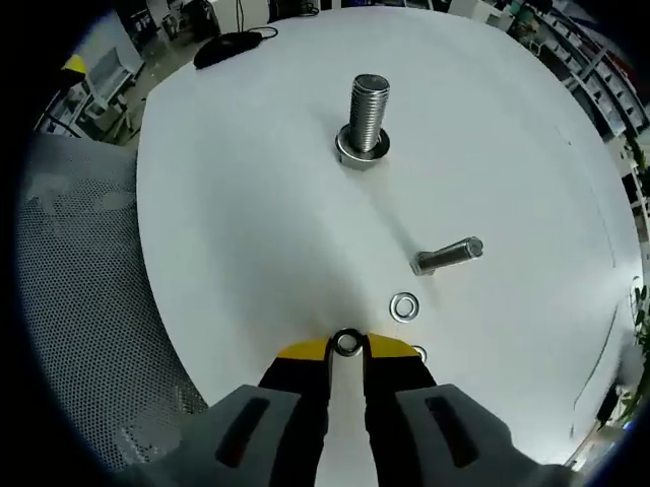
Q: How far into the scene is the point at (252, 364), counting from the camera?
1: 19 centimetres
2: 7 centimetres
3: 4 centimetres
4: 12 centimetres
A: 4: 12 centimetres
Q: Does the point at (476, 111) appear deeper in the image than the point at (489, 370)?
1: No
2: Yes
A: 2: Yes
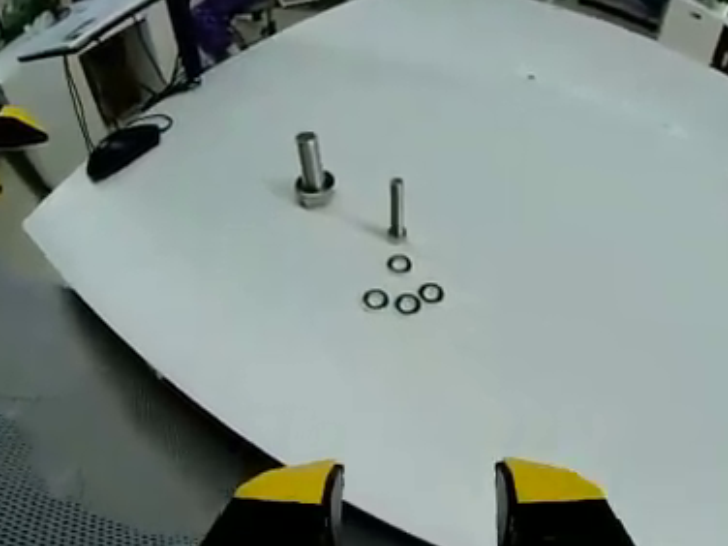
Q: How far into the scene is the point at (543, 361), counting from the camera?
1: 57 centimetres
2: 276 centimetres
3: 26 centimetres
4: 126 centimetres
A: 3: 26 centimetres
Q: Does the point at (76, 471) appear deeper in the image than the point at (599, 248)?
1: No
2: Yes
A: 1: No
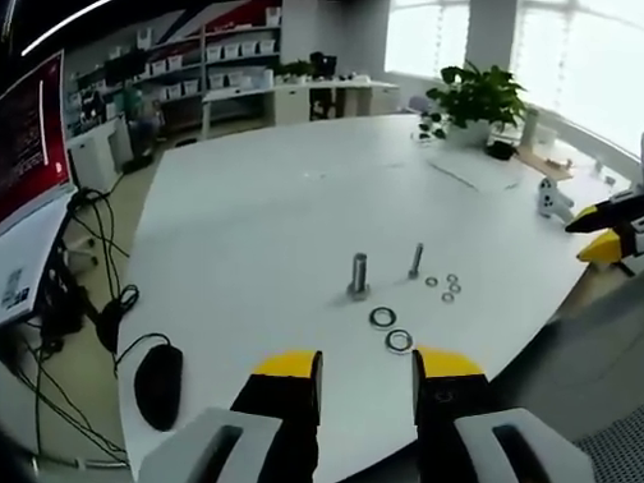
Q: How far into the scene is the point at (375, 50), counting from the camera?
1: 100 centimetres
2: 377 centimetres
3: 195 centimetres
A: 2: 377 centimetres
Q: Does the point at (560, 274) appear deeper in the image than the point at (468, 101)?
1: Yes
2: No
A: 2: No
